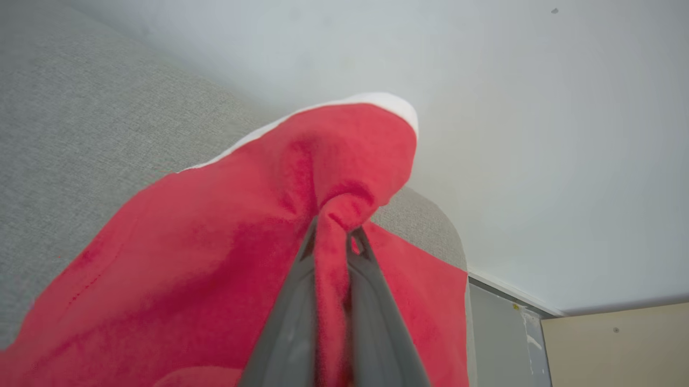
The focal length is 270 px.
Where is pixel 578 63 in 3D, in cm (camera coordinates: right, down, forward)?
(27.7, -18.0, 29.8)

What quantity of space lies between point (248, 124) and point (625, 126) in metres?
0.48

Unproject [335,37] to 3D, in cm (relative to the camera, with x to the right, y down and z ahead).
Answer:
(-1.2, -22.2, 32.6)

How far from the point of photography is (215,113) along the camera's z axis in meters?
0.24

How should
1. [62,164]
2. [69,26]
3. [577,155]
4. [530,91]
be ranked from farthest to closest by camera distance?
1. [577,155]
2. [530,91]
3. [69,26]
4. [62,164]

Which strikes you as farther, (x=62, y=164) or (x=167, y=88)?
(x=167, y=88)

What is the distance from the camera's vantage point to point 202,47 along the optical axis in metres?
0.36

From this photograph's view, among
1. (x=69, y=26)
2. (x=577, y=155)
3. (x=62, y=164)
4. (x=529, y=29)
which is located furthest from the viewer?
(x=577, y=155)

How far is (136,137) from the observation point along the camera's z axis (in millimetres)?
188

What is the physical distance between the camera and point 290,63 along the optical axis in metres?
0.36

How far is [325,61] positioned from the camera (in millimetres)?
352

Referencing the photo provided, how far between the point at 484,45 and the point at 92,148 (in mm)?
393

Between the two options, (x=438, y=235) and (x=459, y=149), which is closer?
(x=438, y=235)

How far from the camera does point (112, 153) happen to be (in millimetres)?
175

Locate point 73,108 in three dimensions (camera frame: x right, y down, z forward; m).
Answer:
(-0.187, -0.074, 0.173)

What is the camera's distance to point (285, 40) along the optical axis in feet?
1.11

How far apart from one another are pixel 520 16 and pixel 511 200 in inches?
12.13

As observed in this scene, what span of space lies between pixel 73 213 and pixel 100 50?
151 millimetres

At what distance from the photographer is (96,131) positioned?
175mm

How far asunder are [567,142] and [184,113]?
48.8 cm

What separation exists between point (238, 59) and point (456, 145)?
1.146 feet

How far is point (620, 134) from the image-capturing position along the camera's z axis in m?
0.35

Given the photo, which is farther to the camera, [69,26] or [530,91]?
[530,91]
